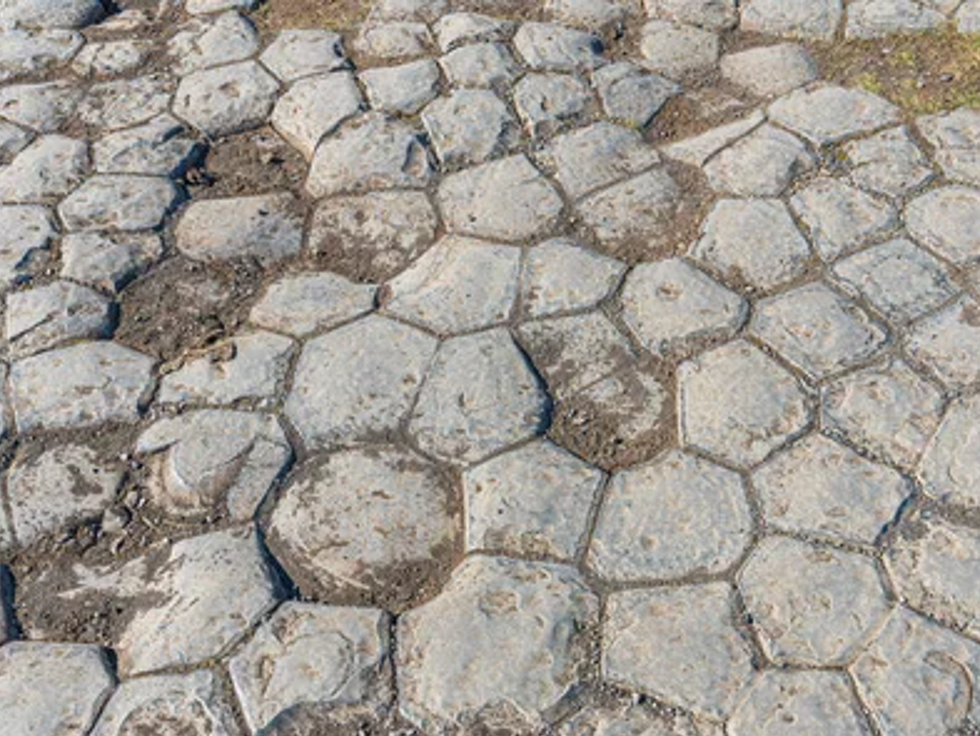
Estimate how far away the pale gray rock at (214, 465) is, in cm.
305.8
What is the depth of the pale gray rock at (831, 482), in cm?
294.3
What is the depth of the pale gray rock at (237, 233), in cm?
367.8
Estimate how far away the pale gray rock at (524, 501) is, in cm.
294.1
